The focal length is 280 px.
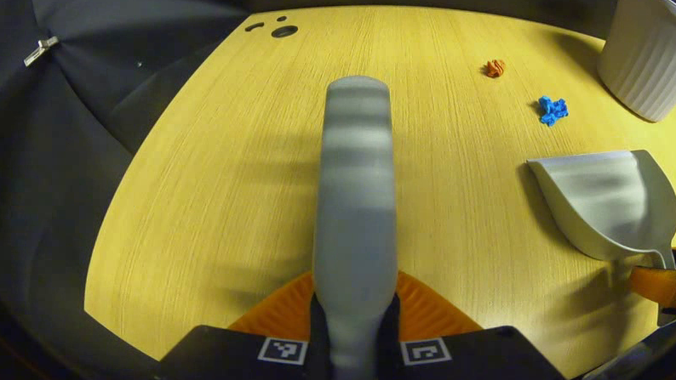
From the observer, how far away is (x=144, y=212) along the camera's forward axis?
261 millimetres

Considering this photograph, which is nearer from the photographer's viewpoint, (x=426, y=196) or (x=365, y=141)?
(x=365, y=141)

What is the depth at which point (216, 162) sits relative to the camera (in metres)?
0.287

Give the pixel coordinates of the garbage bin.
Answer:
[650, 51]

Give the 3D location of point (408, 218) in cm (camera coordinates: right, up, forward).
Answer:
(6.2, -3.0, 23.5)

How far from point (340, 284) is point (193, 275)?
18.2 cm

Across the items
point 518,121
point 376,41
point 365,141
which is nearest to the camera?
point 365,141

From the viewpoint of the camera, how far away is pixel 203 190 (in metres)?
0.269

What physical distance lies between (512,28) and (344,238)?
61.7 cm

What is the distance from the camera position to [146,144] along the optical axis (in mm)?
318

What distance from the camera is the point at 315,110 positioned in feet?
1.029

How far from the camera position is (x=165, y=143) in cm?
31.3

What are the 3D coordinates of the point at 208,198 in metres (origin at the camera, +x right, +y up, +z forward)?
(-0.136, -0.014, 0.264)

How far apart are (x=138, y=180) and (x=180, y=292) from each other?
178 millimetres

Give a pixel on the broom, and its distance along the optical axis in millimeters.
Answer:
(356, 178), 124 millimeters

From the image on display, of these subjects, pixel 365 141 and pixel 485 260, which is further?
pixel 485 260

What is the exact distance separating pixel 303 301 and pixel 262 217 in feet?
0.480

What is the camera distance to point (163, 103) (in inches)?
19.78

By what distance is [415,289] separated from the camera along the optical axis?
0.122 metres
